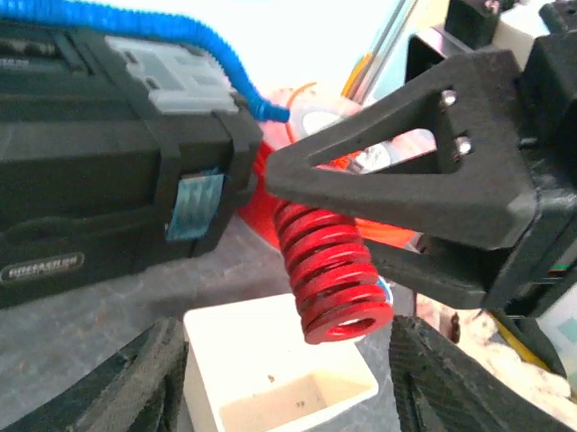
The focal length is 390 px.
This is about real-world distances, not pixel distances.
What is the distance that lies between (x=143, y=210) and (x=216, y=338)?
135 mm

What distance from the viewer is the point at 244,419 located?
0.332 meters

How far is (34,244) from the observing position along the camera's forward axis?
0.285 metres

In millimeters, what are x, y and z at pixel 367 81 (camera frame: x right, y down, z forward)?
(147, -249, 719)

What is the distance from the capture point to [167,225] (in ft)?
1.170

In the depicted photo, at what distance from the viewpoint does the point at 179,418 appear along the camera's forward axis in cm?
31.8

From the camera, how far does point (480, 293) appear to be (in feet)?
0.454

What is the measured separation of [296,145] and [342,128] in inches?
0.68

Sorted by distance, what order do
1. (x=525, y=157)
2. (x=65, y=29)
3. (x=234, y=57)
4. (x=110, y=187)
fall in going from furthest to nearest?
(x=234, y=57) > (x=65, y=29) > (x=110, y=187) > (x=525, y=157)

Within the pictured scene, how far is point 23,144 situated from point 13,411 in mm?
195

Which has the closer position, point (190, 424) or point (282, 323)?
point (190, 424)

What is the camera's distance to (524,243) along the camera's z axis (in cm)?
11.1

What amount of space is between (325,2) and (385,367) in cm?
51.1

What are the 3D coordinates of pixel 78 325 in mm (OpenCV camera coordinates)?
(-188, 98, 344)

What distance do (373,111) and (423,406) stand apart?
98 mm

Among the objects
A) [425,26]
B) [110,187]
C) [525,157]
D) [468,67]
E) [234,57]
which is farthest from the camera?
[425,26]

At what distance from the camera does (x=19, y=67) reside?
0.949 feet

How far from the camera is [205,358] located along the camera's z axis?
36.2 centimetres

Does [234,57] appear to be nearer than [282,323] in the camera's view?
No

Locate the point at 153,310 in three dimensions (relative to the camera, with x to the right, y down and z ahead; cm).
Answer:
(-13.3, 9.4, 38.3)

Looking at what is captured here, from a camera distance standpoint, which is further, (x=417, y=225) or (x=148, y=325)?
(x=148, y=325)

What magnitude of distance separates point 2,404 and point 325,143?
31.2 centimetres

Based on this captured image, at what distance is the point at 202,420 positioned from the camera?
28.8 cm
